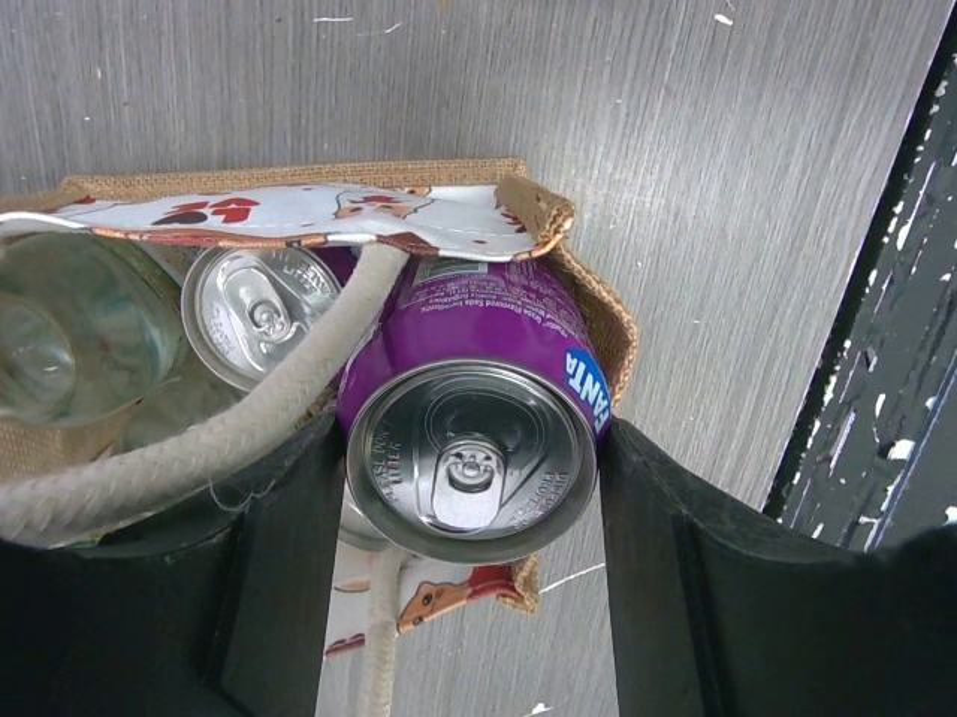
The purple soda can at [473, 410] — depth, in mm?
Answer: 123 mm
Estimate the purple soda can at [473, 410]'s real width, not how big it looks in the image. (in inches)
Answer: 2.4 in
